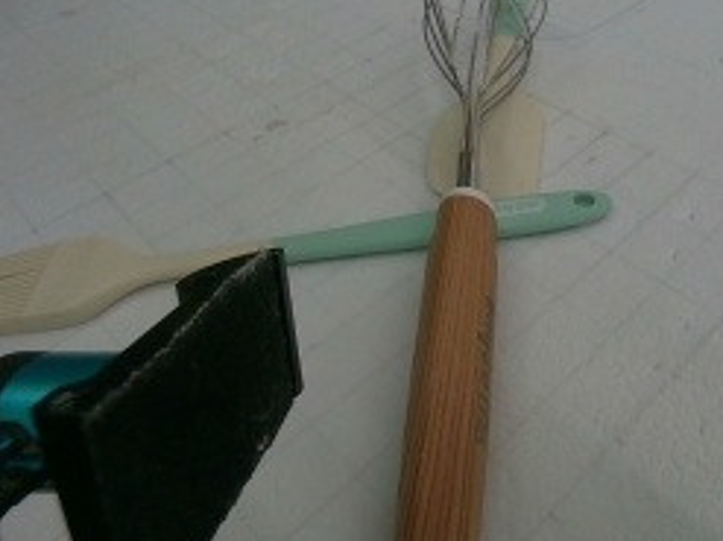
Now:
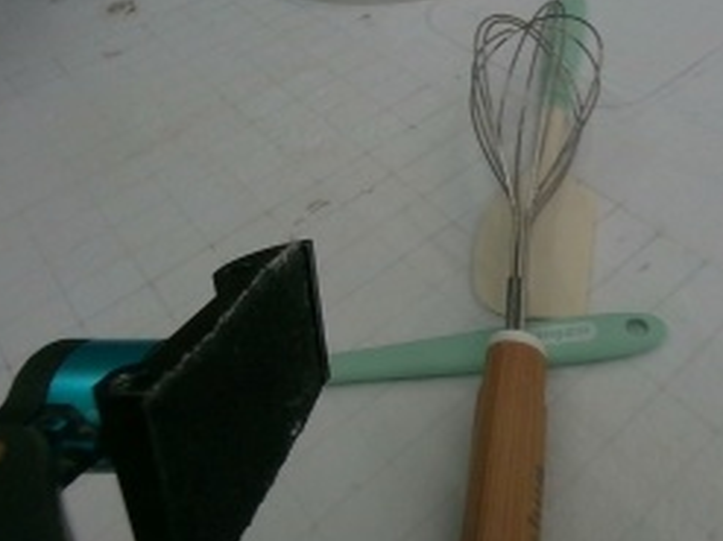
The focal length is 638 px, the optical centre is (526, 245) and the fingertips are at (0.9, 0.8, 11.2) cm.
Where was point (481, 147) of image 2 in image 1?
[435, 61]
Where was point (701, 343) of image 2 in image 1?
[646, 215]
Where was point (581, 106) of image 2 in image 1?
[528, 23]
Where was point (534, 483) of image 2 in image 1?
[484, 329]
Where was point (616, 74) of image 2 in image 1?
[564, 13]
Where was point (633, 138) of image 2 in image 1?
[581, 61]
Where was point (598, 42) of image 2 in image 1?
out of view
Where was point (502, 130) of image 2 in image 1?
[455, 45]
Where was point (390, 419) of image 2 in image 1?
[346, 290]
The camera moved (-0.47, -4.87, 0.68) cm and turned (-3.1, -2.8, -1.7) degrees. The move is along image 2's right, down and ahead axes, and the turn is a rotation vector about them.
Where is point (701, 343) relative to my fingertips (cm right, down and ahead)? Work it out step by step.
In image 1: (646, 215)
Lens distortion: small
With the camera's turn undone = (646, 215) rotated by (3.1, 2.8, 1.7) degrees = (681, 184)
Parallax in y = 184 - 343 = -159 px
Pixels from centre = 184 - 245 = -61 px
Depth = (focal length * move down - pixels from centre * move ahead) / parallax = (638 * (-4.87) - (-61) * 0.68) / (-159) = (-3107.06 - (-41.48)) / (-159) = -3065.58 / (-159) = 19.3 cm
Right of the camera = (x - centre x) * depth / focal length = (701 - 526) * 19.3 / 638 = 5.3 cm
Down from the camera = (y - centre y) * depth / focal length = (343 - 245) * 19.3 / 638 = 3.0 cm
Offset = (right, down, depth) - fingertips = (5.3, 3.0, 19.3) - (0.9, 0.8, 11.2) = (4.4, 2.2, 8.1) cm
Would closing now pinch that exact spot? no
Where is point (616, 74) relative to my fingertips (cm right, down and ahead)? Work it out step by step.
In image 1: (564, 13)
Lens distortion: small
With the camera's turn undone = (564, 13) rotated by (3.1, 2.8, 1.7) degrees = (604, -26)
Parallax in y = -26 - 74 = -100 px
Pixels from centre = -26 - 245 = -271 px
Depth = (focal length * move down - pixels from centre * move ahead) / parallax = (638 * (-4.87) - (-271) * 0.68) / (-100) = (-3107.06 - (-184.28)) / (-100) = -2922.78 / (-100) = 29.2 cm
Right of the camera = (x - centre x) * depth / focal length = (616 - 526) * 29.2 / 638 = 4.1 cm
Down from the camera = (y - centre y) * depth / focal length = (74 - 245) * 29.2 / 638 = -7.8 cm
Offset = (right, down, depth) - fingertips = (4.1, -7.8, 29.2) - (0.9, 0.8, 11.2) = (3.2, -8.6, 18.0) cm
Would closing now pinch that exact spot? no
